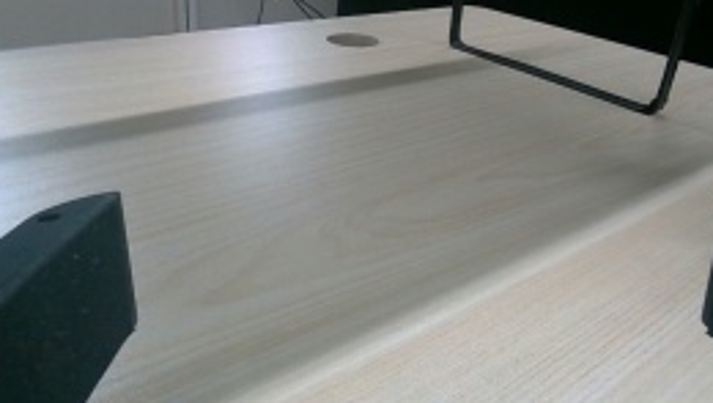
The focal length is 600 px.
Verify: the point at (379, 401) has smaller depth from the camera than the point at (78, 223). No.
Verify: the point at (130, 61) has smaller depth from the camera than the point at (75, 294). No.
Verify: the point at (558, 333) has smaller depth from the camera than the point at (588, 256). Yes.
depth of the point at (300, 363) About 181mm.
